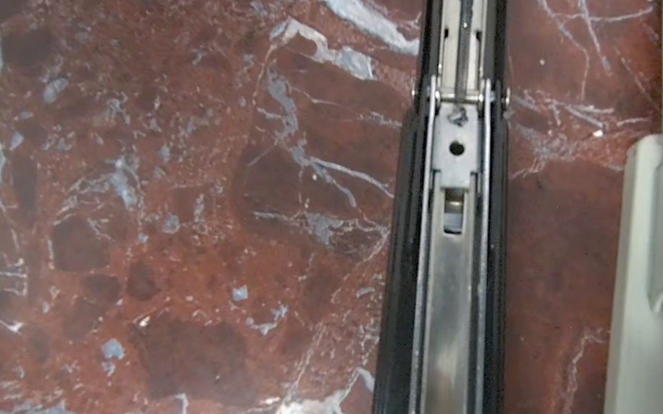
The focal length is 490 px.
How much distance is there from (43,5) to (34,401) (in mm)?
121

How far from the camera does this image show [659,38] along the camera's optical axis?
15.0cm

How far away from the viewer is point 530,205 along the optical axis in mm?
142

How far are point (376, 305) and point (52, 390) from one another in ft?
0.304

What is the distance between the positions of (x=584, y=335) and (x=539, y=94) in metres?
0.072

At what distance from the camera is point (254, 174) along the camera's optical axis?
162 millimetres

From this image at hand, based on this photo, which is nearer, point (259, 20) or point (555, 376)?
point (555, 376)

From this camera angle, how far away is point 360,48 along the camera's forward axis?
16.9 cm

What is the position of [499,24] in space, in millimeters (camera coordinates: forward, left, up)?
(133, -46, 46)

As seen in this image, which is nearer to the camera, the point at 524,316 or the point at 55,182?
the point at 524,316

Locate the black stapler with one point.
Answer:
(457, 285)

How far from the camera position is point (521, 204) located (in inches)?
5.60

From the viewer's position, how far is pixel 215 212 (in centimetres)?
16.1

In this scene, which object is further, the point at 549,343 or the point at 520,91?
the point at 520,91

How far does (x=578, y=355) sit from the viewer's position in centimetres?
12.6

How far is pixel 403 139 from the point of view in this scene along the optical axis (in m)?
0.148

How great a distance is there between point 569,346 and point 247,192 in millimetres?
105

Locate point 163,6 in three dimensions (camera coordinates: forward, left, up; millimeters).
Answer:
(187, 52, 62)
